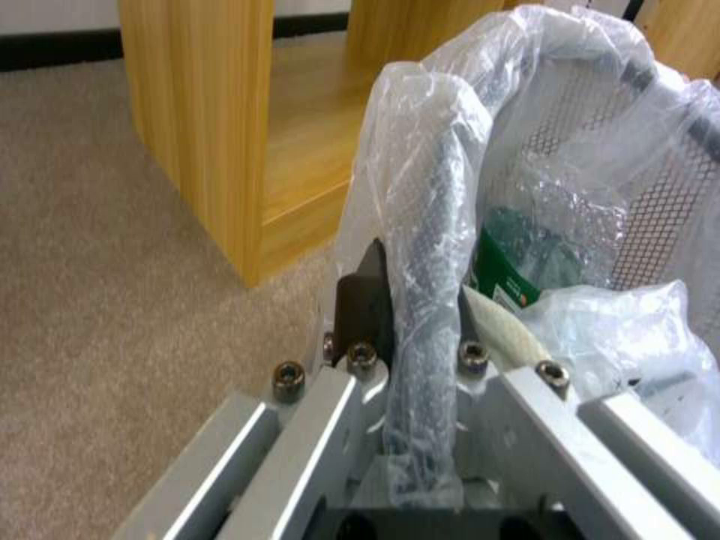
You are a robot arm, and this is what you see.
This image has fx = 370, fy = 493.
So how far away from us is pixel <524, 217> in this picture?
18.6 cm
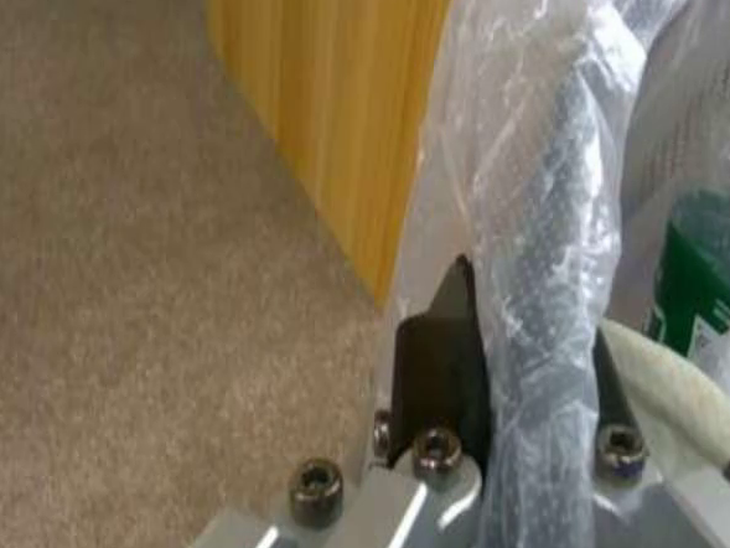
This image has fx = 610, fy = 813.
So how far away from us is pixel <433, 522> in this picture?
8.7 cm
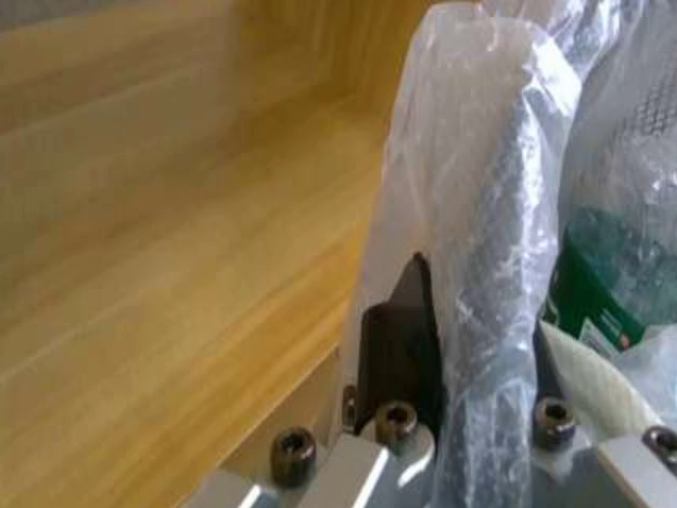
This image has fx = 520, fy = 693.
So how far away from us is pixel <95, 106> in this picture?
52.0 cm
